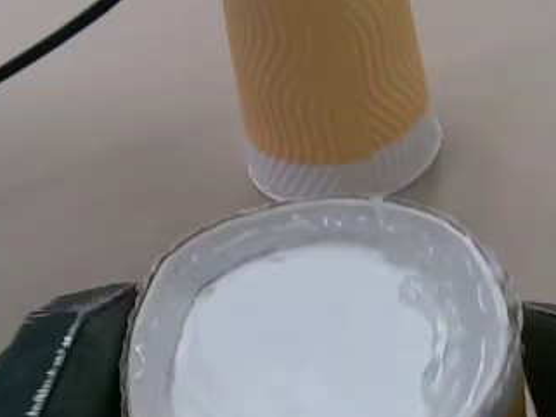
Say the depth of the surface at (84, 144). -> Looks like 0.300 meters.
How far off is the surface at (179, 340) from the surface at (368, 243)? -> I'd say 0.029 meters.
How far off is the surface at (368, 243) from whoever took this picture? -> Depth: 0.097 meters.
What's the camera's distance to the surface at (179, 340)? -> Approximately 0.088 meters.
What is the depth value of the surface at (470, 177)? -> Maybe 0.231 meters.
